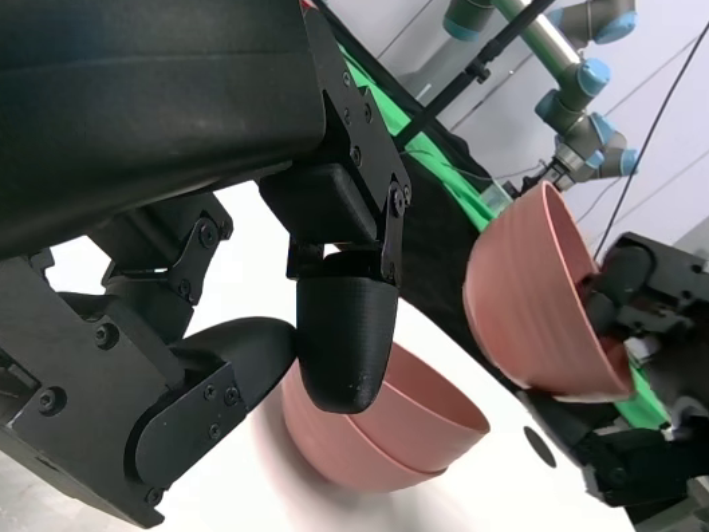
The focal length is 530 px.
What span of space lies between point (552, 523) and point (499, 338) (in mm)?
360

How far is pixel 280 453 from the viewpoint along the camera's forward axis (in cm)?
29.6

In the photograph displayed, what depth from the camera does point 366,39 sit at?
70.85 inches

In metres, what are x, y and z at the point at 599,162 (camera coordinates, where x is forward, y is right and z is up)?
(1.436, 0.650, 0.273)

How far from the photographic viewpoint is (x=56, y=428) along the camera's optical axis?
0.076 metres

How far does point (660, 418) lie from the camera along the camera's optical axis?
109.0 cm

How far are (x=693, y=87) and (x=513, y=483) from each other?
6.586ft

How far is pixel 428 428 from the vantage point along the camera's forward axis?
0.864 feet

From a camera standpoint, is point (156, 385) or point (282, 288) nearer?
point (156, 385)

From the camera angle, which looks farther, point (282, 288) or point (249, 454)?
point (282, 288)

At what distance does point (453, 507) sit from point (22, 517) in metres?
0.307

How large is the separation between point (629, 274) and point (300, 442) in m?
0.183

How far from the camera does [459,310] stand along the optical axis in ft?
3.312

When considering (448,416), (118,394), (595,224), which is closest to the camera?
(118,394)

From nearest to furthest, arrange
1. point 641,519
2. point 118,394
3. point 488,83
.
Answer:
point 118,394, point 641,519, point 488,83

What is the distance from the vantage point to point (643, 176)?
210.3 cm

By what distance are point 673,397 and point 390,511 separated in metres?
0.179

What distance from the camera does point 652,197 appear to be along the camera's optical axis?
2132 millimetres

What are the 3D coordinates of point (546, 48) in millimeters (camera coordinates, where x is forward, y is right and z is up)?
(1275, 450, 511)

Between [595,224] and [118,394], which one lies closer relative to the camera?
[118,394]

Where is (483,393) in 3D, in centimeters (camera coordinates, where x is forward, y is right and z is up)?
(63.6, 15.3, -15.3)

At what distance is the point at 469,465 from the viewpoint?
467 millimetres

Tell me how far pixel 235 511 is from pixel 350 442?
6.4cm
